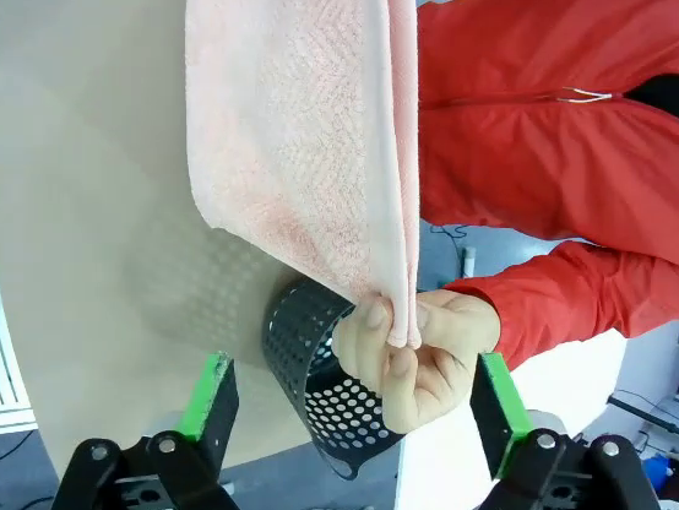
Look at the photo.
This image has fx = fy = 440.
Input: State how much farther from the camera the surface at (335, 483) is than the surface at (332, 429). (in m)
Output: ~1.464 metres
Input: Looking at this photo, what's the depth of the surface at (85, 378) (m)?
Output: ~0.545 metres
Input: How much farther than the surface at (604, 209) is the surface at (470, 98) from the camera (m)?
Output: ~0.092 metres
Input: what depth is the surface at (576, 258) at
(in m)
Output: ~0.518 metres
